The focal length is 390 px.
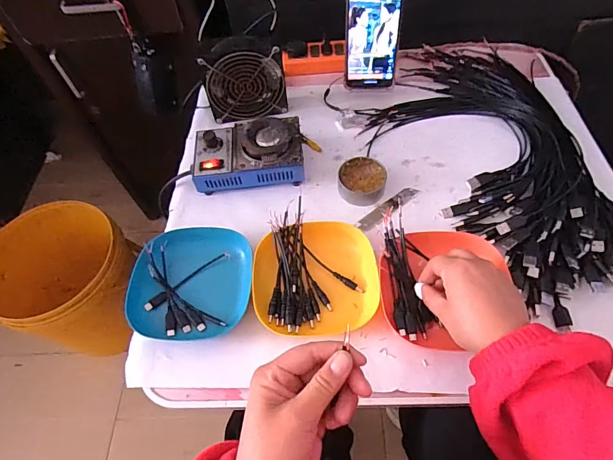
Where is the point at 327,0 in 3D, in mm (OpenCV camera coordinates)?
(35, -374, 640)

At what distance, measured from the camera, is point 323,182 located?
1.814 feet

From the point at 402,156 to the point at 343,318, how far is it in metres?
0.264

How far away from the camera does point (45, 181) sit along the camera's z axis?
128.8 cm

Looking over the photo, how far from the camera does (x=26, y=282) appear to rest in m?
0.902

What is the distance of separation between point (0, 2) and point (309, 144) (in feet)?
1.856

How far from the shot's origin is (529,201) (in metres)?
0.491

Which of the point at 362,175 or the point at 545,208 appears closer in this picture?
the point at 545,208

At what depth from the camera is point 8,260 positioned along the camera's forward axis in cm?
85.0

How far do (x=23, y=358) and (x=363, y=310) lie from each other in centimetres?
102.1

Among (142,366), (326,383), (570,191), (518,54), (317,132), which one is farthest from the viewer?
(518,54)

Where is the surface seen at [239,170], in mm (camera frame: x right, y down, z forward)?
(-89, -80, 523)

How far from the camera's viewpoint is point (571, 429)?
27.6 centimetres

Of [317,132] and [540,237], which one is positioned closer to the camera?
[540,237]

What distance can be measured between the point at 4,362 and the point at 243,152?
3.129 feet

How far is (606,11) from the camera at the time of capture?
2.129 feet

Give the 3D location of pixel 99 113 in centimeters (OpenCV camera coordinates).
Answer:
(-45.1, -25.4, 85.6)

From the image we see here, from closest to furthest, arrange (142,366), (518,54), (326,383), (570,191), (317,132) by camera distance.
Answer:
(326,383)
(142,366)
(570,191)
(317,132)
(518,54)

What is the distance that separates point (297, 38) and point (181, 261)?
427mm

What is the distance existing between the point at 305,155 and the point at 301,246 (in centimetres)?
17.0

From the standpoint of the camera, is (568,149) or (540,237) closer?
(540,237)

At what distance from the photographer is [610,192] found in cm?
49.6

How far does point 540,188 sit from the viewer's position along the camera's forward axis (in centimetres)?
49.3
